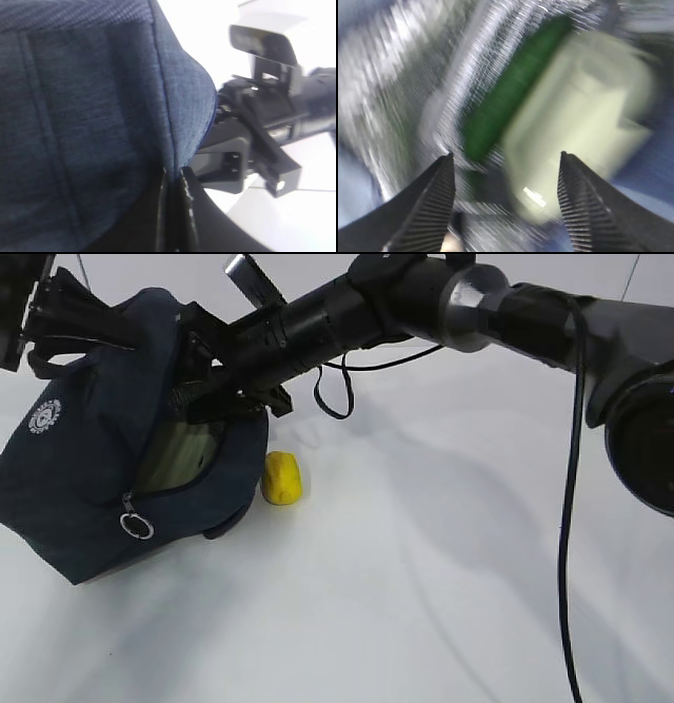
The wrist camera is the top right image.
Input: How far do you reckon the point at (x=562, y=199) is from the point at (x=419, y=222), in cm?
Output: 6.1 cm
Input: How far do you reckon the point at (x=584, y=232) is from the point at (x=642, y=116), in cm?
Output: 14.5 cm
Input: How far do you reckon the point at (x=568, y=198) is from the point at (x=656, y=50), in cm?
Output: 15.0 cm
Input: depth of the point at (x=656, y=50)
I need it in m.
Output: 0.194 m
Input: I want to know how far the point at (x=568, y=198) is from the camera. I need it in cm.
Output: 10.5 cm
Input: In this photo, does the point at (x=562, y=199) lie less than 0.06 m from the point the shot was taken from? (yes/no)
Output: No
